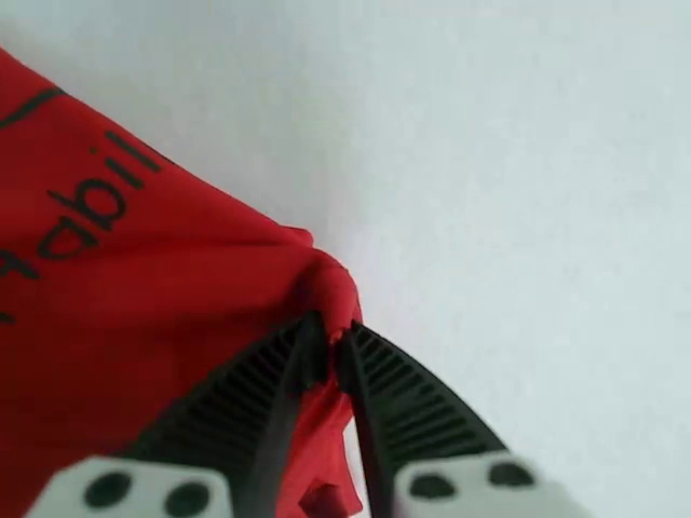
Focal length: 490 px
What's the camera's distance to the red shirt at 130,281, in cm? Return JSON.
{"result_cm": 14.0}

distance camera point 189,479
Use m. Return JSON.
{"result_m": 0.073}

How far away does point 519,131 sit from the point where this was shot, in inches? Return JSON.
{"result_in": 6.4}

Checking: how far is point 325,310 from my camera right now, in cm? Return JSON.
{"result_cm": 13.9}

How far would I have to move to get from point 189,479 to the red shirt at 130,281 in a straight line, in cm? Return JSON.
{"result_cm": 8.2}

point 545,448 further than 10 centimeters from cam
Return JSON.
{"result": true}

